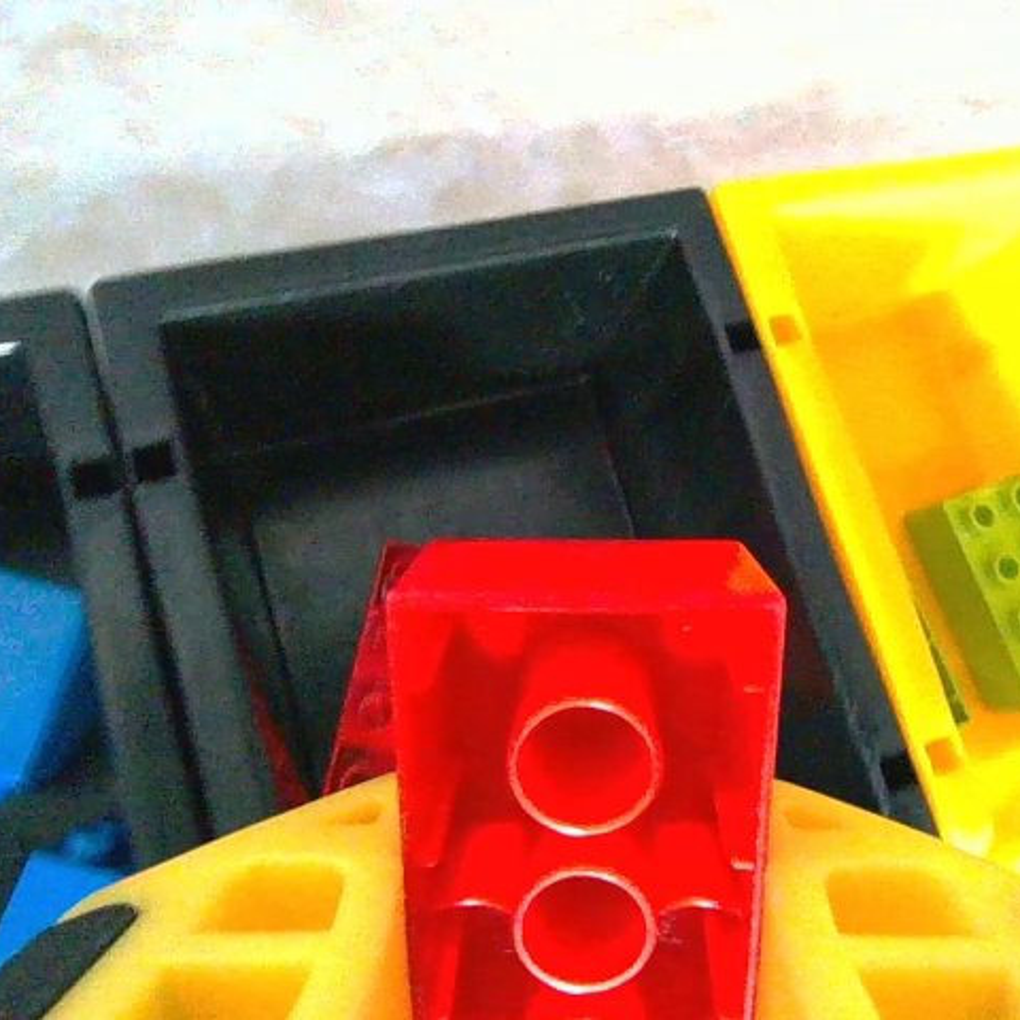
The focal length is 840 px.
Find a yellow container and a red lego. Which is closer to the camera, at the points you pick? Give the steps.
Yellow container: at (976, 319), depth ≈ 25.7 cm
Red lego: at (587, 685), depth ≈ 6.3 cm
Comparison: 6.3 < 25.7
Closer to the camera: red lego
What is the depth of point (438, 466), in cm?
22.7
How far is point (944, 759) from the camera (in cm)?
15.7
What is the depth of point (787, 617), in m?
0.167
